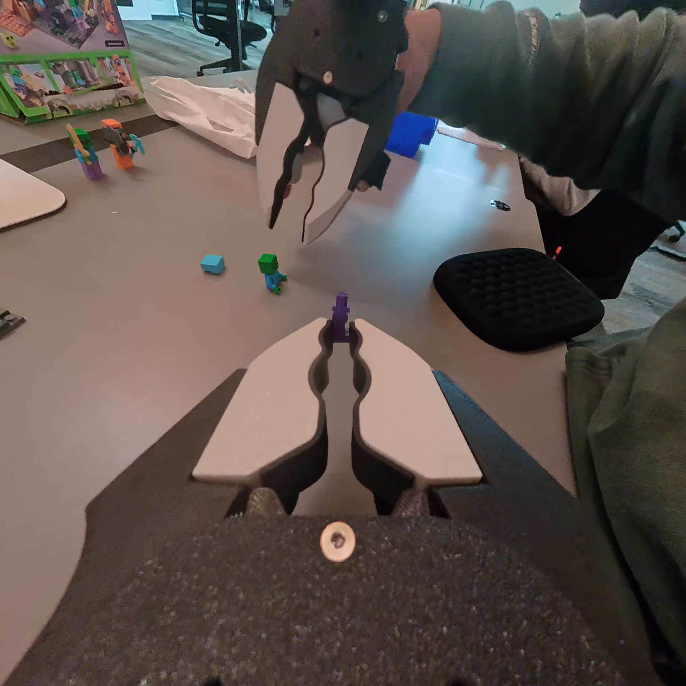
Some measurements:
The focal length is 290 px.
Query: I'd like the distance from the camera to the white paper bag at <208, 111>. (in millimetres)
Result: Roughly 429 millimeters
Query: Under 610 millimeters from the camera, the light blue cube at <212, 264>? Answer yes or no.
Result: Yes
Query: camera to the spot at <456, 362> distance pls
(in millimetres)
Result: Roughly 242 millimeters
